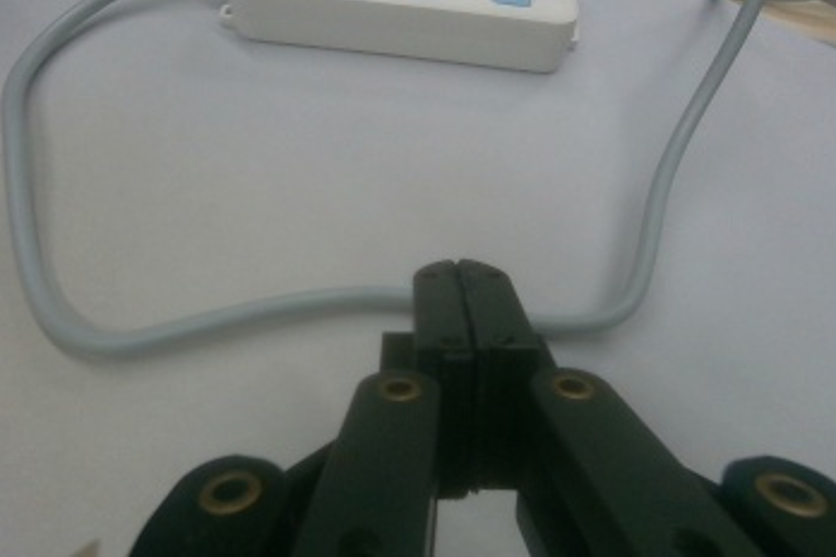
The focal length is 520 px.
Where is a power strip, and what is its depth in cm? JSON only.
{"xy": [493, 22], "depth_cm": 24.0}
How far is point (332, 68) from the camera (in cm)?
25.3
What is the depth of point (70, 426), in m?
0.16
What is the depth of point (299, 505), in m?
0.06
